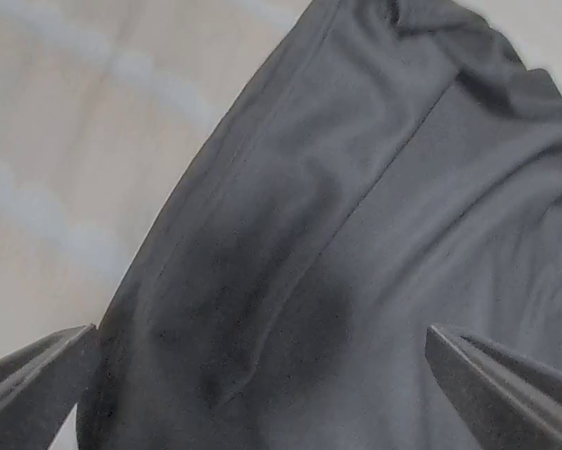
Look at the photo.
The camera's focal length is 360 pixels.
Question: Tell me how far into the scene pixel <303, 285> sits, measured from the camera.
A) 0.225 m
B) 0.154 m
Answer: B) 0.154 m

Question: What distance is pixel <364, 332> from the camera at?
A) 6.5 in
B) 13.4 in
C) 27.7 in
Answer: A) 6.5 in

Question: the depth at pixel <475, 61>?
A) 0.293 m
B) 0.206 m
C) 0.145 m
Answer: B) 0.206 m

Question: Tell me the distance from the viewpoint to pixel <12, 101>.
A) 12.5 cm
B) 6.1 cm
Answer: A) 12.5 cm

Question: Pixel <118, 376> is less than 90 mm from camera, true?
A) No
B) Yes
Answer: A) No

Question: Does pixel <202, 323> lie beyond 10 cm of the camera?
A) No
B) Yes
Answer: B) Yes

